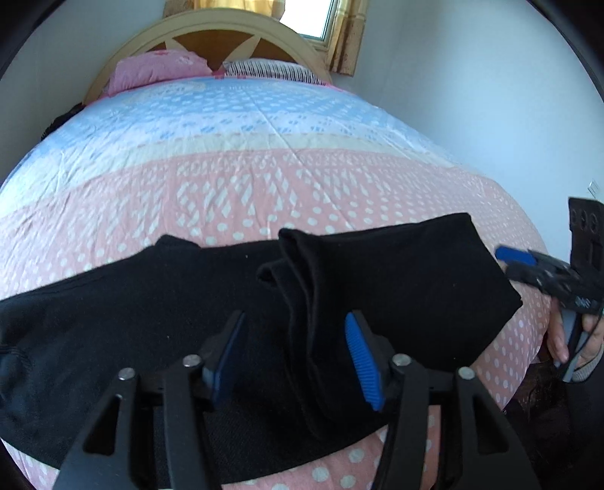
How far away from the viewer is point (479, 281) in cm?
18.8

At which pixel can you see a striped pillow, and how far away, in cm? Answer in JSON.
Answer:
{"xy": [272, 70], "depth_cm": 104.1}

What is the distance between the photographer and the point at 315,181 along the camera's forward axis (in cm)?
27.3

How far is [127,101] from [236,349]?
0.96 meters

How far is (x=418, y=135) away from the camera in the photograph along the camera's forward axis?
2.336ft

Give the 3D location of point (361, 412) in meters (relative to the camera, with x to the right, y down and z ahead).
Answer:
(0.038, 0.089, 0.107)

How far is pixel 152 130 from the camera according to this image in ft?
1.06

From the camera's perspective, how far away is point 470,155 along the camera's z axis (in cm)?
111.0

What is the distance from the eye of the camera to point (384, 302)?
16.1 centimetres

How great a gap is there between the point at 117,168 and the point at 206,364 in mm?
315

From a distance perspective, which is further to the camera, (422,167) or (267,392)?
(422,167)

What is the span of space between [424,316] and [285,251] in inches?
4.66

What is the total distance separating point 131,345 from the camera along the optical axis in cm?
10.6

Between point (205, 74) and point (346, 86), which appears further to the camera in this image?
point (346, 86)

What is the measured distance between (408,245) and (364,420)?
15.8 cm

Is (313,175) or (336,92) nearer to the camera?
(313,175)

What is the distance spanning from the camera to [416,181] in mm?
358

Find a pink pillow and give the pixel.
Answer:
[159,70]

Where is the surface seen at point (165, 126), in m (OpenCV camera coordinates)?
(-0.249, -0.250, 0.338)
